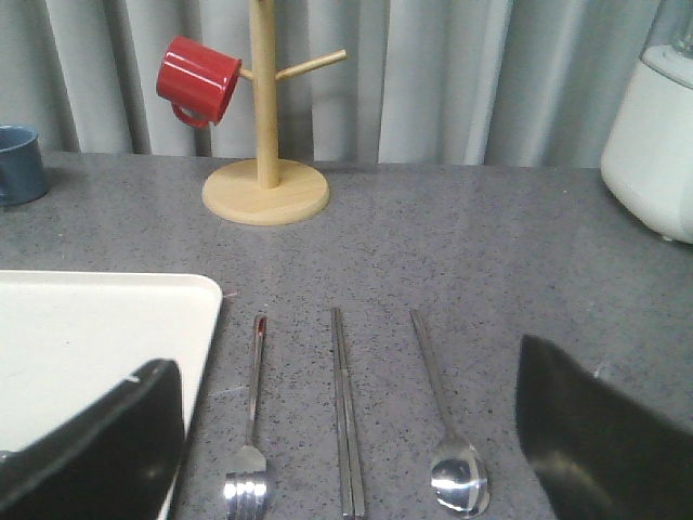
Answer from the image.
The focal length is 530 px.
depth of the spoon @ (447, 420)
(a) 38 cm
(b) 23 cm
(a) 38 cm
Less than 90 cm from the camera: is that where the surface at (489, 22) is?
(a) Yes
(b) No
(a) Yes
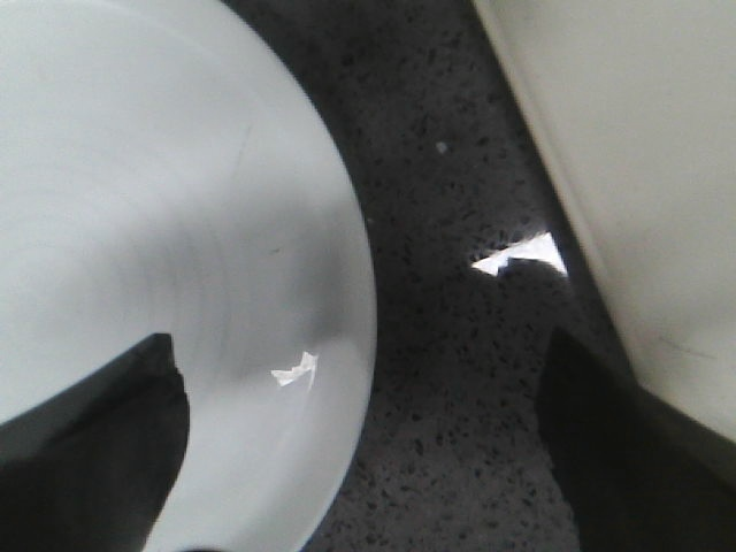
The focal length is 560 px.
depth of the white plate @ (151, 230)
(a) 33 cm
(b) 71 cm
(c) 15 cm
(c) 15 cm
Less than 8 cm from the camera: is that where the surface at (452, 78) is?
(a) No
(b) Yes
(a) No
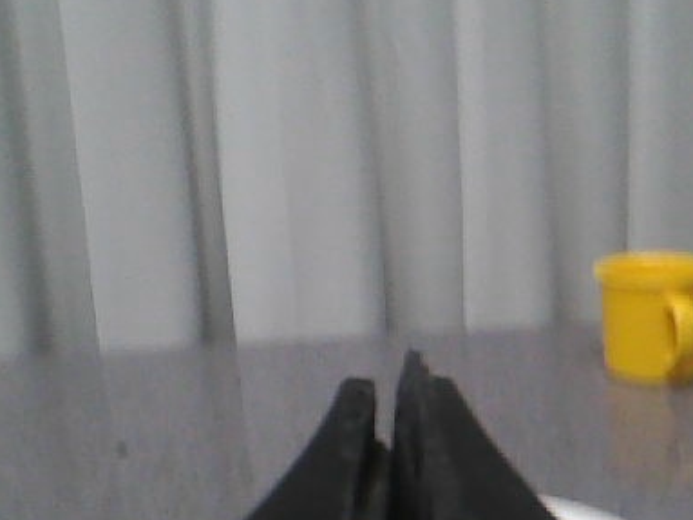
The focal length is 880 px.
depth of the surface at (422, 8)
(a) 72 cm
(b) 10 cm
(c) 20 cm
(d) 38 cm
(a) 72 cm
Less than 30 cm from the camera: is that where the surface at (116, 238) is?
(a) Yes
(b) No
(b) No
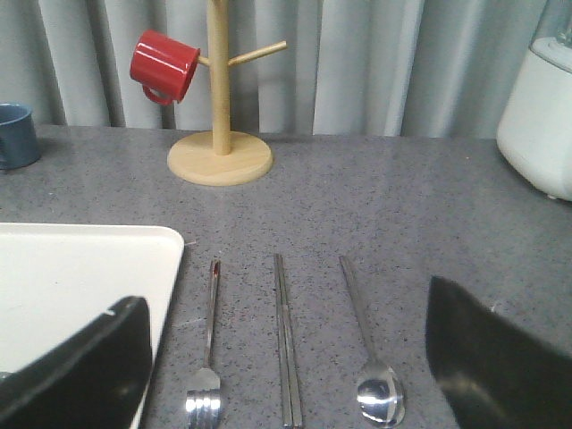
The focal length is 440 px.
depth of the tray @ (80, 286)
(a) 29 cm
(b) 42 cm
(b) 42 cm
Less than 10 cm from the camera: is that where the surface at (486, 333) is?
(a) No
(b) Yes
(b) Yes
